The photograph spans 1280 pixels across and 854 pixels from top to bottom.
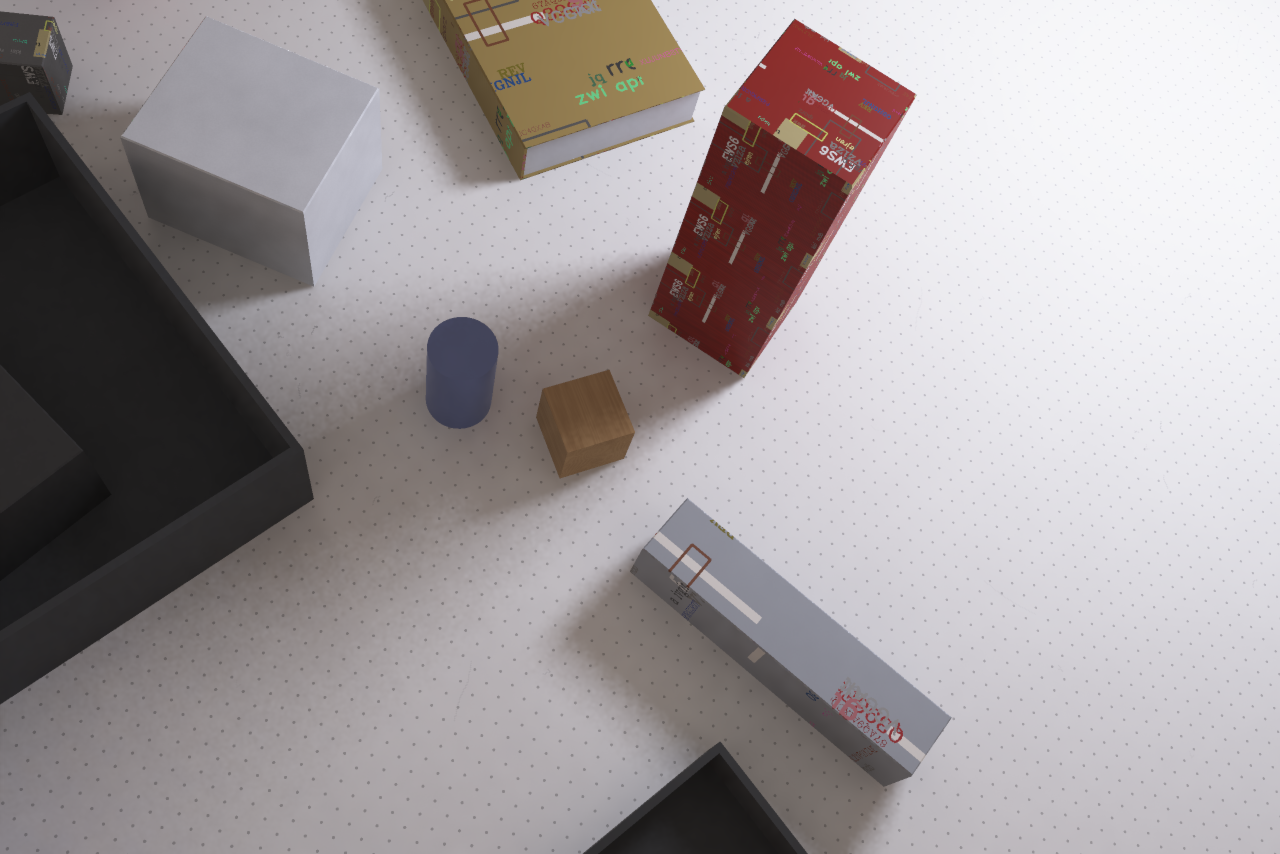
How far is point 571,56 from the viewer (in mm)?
809

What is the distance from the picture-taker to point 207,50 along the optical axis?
0.71 meters

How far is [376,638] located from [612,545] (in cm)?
14.1

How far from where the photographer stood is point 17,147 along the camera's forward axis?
70.9 cm

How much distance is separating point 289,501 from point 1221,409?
0.59 meters

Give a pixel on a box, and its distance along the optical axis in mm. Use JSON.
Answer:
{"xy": [790, 645], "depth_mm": 670}

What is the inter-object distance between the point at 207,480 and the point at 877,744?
0.39 m

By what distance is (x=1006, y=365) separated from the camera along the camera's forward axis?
814mm

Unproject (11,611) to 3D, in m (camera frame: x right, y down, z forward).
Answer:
(-0.325, 0.095, 0.650)

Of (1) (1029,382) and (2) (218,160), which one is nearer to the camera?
(2) (218,160)

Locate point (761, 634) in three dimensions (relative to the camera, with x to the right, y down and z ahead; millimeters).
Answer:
(65, 110, 669)

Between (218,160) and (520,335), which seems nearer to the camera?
(218,160)

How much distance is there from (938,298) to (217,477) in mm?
462

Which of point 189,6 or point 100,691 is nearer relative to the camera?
point 100,691

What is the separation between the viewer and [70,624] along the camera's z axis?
614 mm

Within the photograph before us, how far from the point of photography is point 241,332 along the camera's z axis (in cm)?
73.5

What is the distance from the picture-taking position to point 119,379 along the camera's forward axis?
70.8 cm

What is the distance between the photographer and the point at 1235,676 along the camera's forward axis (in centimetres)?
75.5
